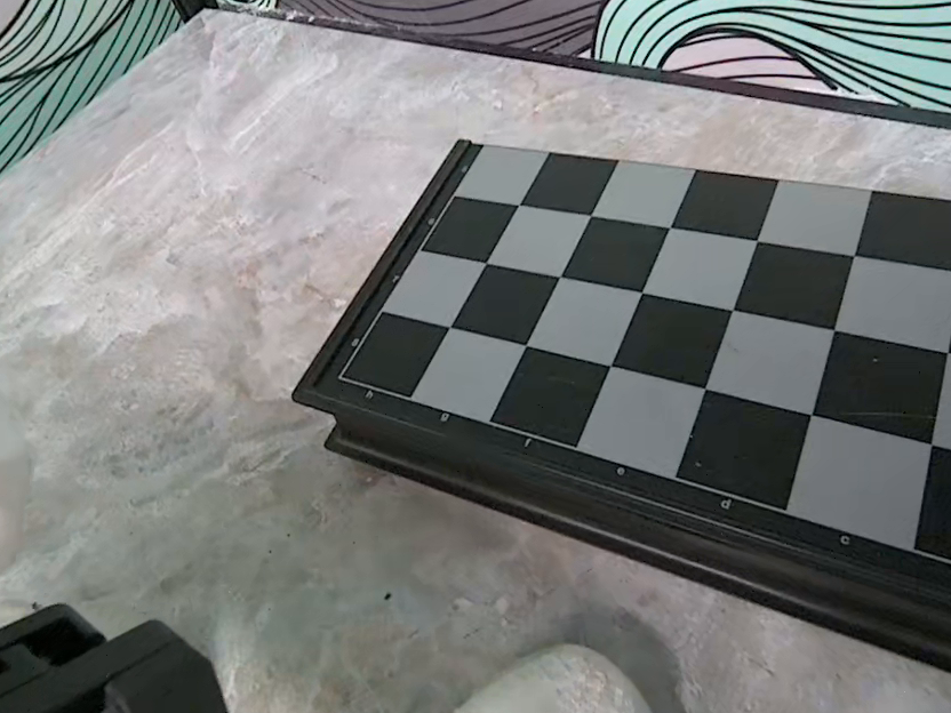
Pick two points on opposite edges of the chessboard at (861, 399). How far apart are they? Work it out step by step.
Real span ≈ 15.9 cm
Opposite edges: (786, 609), (933, 198)
Span in the image = √((933 − 786)² + (609 − 198)²) = 436 px
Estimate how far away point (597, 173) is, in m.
0.356
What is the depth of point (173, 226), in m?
0.520
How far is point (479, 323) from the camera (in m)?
0.321
